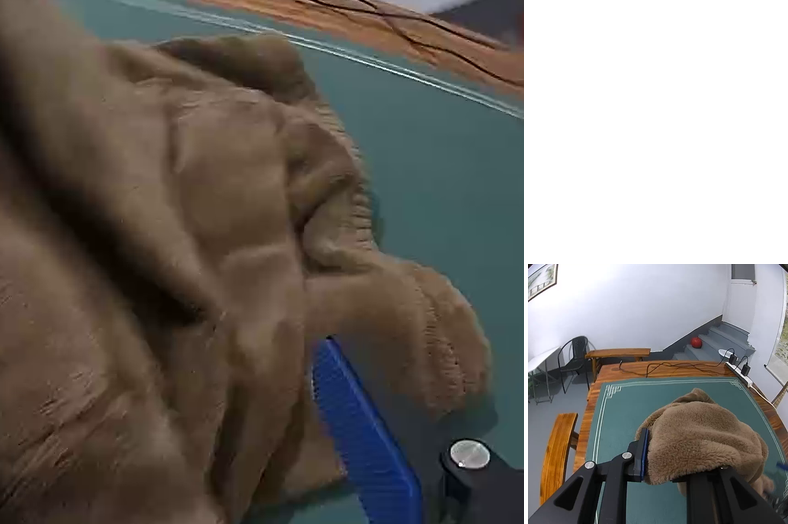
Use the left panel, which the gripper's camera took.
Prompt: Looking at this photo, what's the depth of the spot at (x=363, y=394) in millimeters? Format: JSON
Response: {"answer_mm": 97}

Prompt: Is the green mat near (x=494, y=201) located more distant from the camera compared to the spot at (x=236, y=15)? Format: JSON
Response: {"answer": false}

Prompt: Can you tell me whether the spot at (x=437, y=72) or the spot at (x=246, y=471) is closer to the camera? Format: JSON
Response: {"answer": "spot at (x=246, y=471)"}

